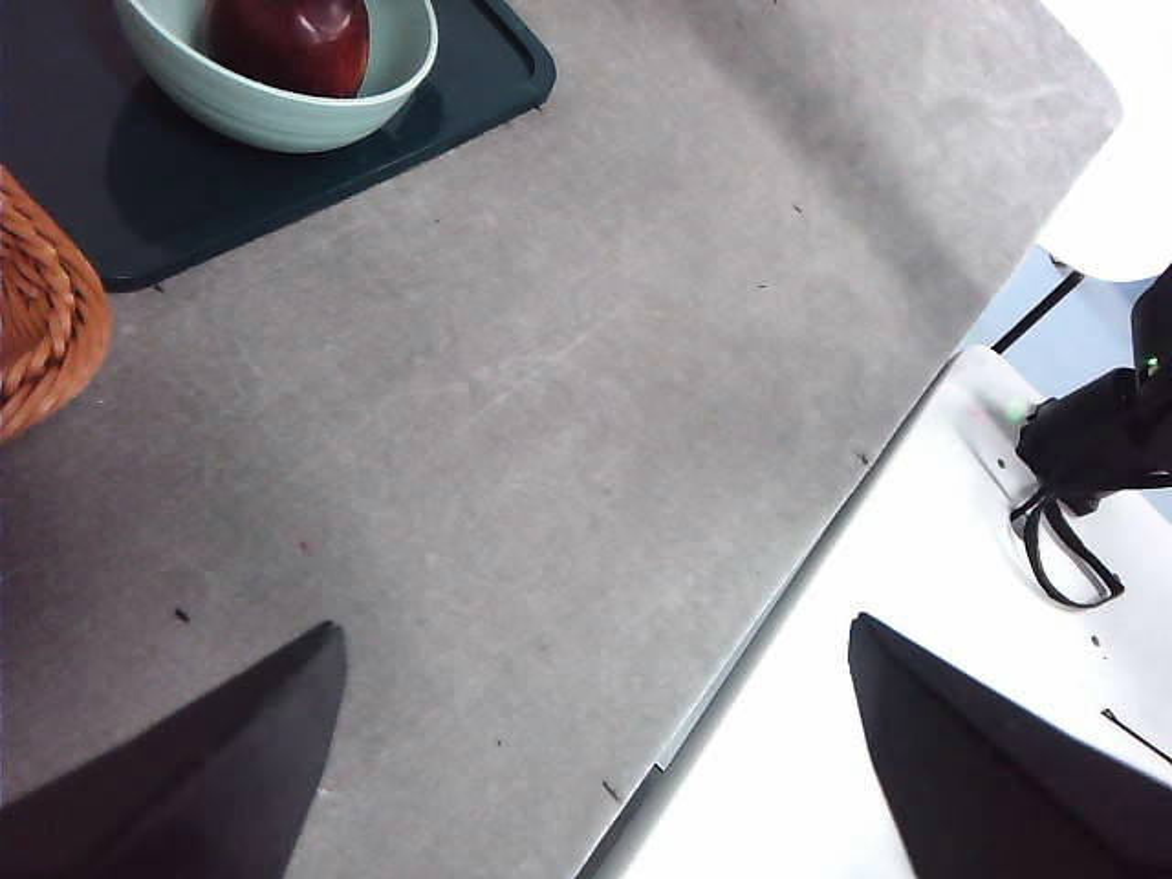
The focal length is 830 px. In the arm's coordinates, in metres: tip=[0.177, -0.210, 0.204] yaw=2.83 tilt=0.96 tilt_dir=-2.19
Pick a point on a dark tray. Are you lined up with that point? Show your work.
Dark tray: at (152, 193)
Going straight down, the gripper lands at: (384, 805)
Gap right in the image ≈ -0.117 m
Gap up in the image ≈ 0.208 m
Image right, in the arm's axes = (cos(yaw), sin(yaw)) = (cos(2.83), sin(2.83)) = (-0.952, 0.307)
Image up, in the arm's axes = (-sin(yaw), cos(yaw)) = (-0.307, -0.952)
Move = gap right · image right + gap up · image up = -0.117 · (-0.952, 0.307) + 0.208 · (-0.307, -0.952) = (0.048, -0.234) m
Target = tip + move = (0.177, -0.210) + (0.048, -0.234) = (0.225, -0.444) m
Distance to move = √(0.048² + (-0.234)²) = 0.239 m
Lined up (within 0.02 m)? 0.239 ≥ 0.02, so no
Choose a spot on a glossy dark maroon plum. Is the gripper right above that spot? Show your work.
Glossy dark maroon plum: at (306, 46)
Going straight down, the gripper lands at: (384, 805)
Gap right in the image ≈ -0.074 m
Gap up in the image ≈ 0.252 m
Image right, in the arm's axes = (cos(yaw), sin(yaw)) = (cos(2.83), sin(2.83)) = (-0.952, 0.307)
Image up, in the arm's axes = (-sin(yaw), cos(yaw)) = (-0.307, -0.952)
Move = gap right · image right + gap up · image up = -0.074 · (-0.952, 0.307) + 0.252 · (-0.307, -0.952) = (-0.007, -0.263) m
Target = tip + move = (0.177, -0.210) + (-0.007, -0.263) = (0.170, -0.473) m
Distance to move = √((-0.007)² + (-0.263)²) = 0.263 m
Lined up (within 0.02 m)? 0.263 ≥ 0.02, so no
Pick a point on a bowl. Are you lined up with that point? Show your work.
Bowl: at (249, 110)
Going straight down, the gripper lands at: (384, 805)
Gap right in the image ≈ -0.087 m
Gap up in the image ≈ 0.222 m
Image right, in the arm's axes = (cos(yaw), sin(yaw)) = (cos(2.83), sin(2.83)) = (-0.952, 0.307)
Image up, in the arm's axes = (-sin(yaw), cos(yaw)) = (-0.307, -0.952)
Move = gap right · image right + gap up · image up = -0.087 · (-0.952, 0.307) + 0.222 · (-0.307, -0.952) = (0.015, -0.238) m
Target = tip + move = (0.177, -0.210) + (0.015, -0.238) = (0.192, -0.448) m
Distance to move = √(0.015² + (-0.238)²) = 0.238 m
Lined up (within 0.02 m)? 0.238 ≥ 0.02, so no
